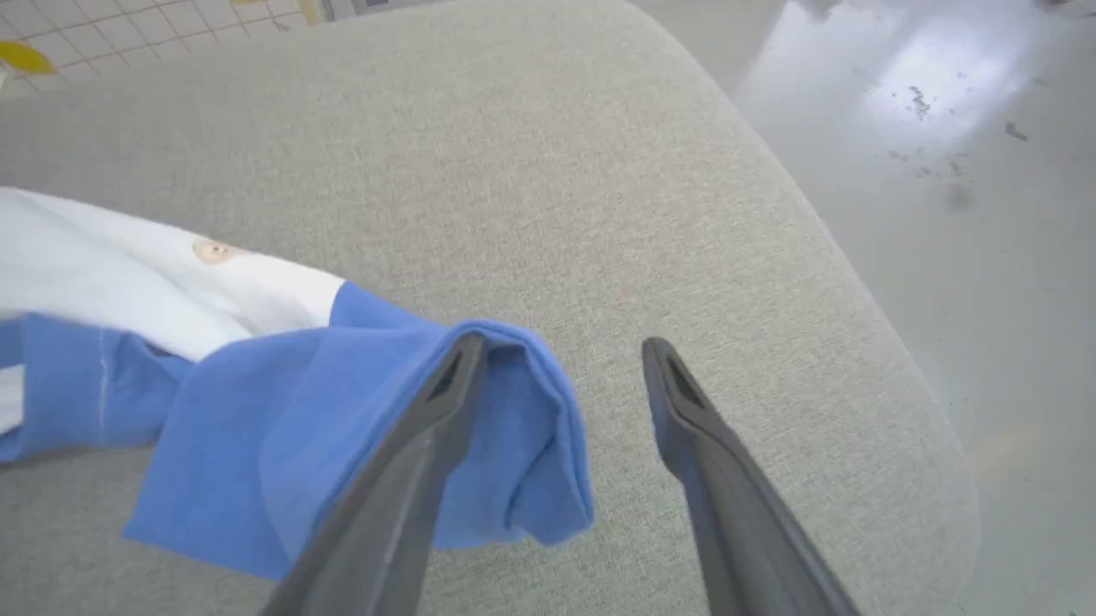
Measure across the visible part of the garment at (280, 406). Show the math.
Real size ≈ 11.5 cm
Edges: (234, 568), (320, 272)
Apparent size = √((320 - 234)² + (568 - 272)²) = 308 px
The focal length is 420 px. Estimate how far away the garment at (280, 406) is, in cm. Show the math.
Depth = focal length · real size / apparent size = 420 · 11.5 / 308 = 15.7 cm
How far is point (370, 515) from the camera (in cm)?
6.2
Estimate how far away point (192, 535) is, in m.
0.146
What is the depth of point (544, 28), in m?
0.322
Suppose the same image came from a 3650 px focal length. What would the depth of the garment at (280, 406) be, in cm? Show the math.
Depth = focal length · real size / apparent size = 3650 · 11.5 / 308 = 136.3 cm
